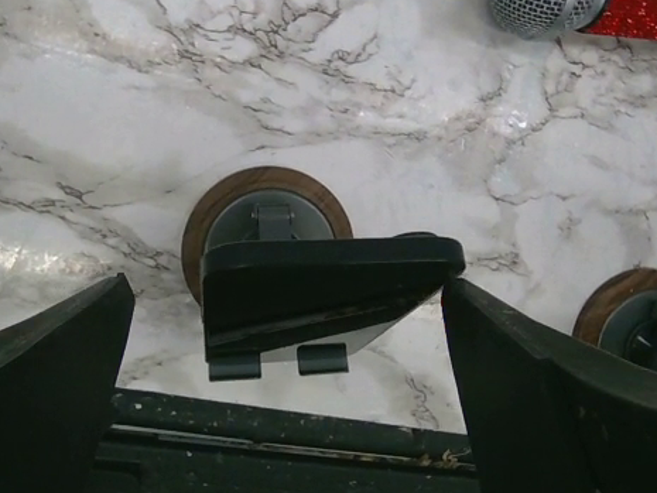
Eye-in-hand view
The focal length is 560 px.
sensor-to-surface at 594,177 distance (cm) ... 33.8
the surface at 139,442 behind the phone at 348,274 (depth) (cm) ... 17.0
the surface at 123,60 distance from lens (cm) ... 27.0
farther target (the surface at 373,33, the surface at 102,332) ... surface at 373,33
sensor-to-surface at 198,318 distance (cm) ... 30.3
